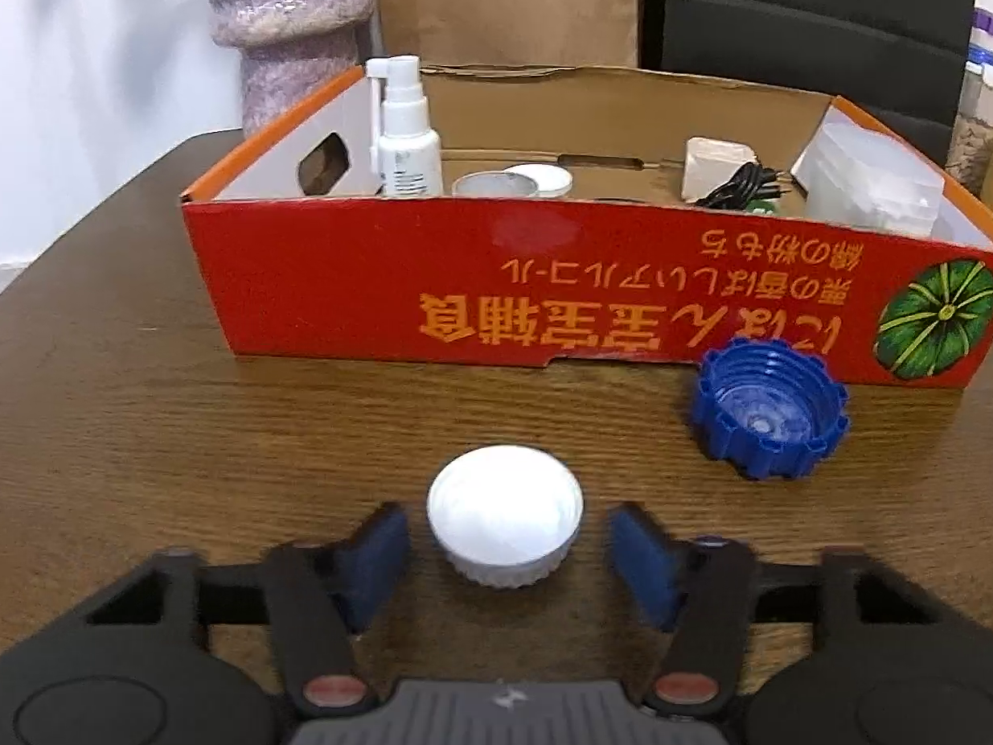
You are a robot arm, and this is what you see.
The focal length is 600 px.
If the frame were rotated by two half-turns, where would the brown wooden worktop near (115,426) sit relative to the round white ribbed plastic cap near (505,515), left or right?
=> left
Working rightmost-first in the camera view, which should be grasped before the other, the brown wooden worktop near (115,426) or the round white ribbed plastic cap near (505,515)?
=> the round white ribbed plastic cap
